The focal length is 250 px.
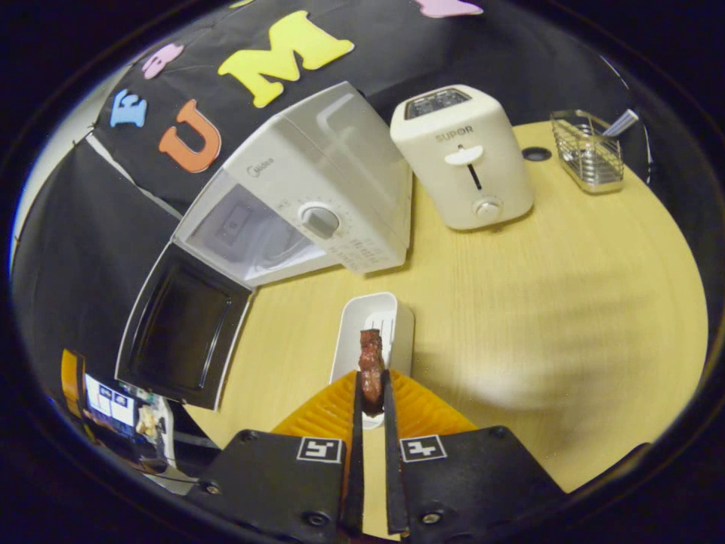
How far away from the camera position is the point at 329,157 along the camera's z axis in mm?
207

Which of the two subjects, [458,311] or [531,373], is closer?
[531,373]

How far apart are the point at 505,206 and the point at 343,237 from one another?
19.0cm

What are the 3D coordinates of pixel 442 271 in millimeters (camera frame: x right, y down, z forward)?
(94, -1, 275)

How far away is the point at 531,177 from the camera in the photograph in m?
0.268

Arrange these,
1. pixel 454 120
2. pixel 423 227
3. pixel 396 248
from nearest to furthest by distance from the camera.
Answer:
pixel 454 120 < pixel 396 248 < pixel 423 227

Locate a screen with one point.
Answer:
[111,397]

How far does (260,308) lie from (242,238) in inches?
8.10

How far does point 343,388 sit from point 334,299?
245 millimetres

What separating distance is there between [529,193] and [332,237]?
0.237 meters

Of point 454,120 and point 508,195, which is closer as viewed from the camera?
point 454,120

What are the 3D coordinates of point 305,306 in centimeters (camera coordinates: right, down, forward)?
(-9.5, 6.5, 39.2)

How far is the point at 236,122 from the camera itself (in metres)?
0.536

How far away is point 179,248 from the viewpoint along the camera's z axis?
39.2cm

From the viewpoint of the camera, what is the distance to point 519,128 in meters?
0.344

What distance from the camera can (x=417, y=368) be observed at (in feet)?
0.729

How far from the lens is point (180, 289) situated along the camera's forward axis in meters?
0.392

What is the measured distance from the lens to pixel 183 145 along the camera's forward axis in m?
0.599
